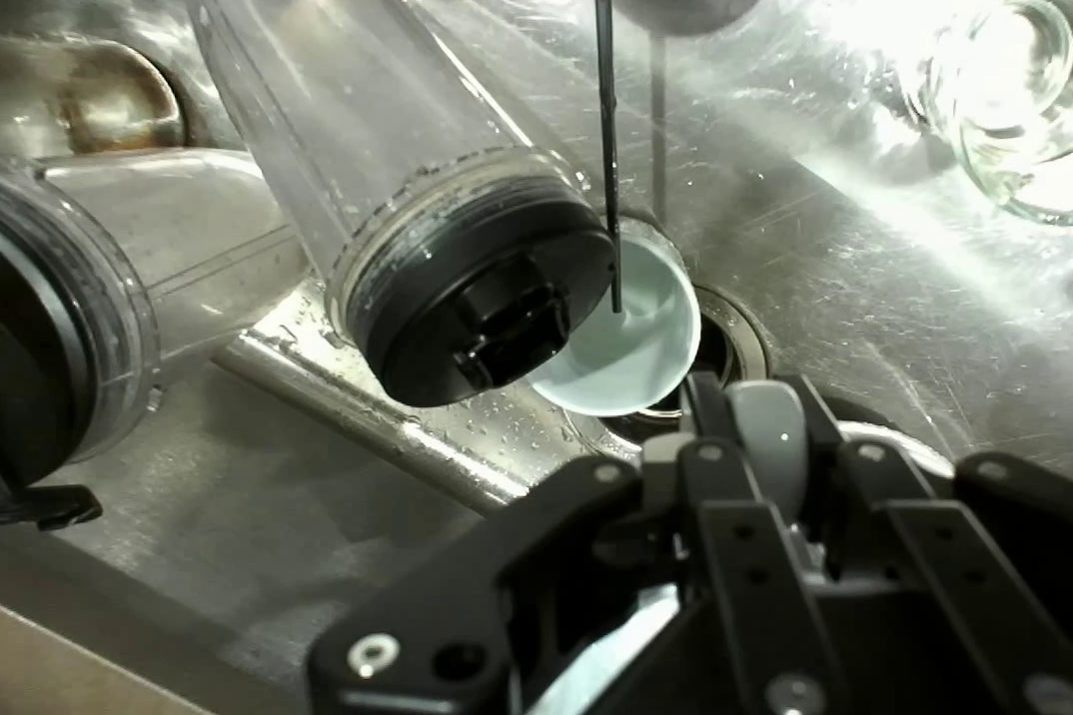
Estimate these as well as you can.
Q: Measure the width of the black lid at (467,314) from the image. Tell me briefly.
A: Edge to edge, the black lid at (467,314) spans 9.0 cm.
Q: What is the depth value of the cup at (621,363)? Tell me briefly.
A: Measured from the camera, the cup at (621,363) is 37.1 cm away.
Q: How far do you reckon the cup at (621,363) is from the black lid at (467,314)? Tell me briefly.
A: The cup at (621,363) and the black lid at (467,314) sit about 15.6 cm from each other.
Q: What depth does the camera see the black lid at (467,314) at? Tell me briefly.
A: The black lid at (467,314) appears at a camera distance of 22.3 cm.
